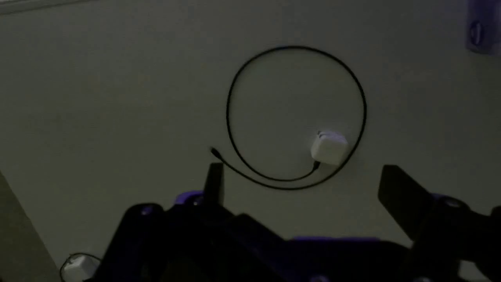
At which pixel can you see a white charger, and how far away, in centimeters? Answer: (329, 149), 44.1 centimeters
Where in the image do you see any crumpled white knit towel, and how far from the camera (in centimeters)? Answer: crumpled white knit towel not visible
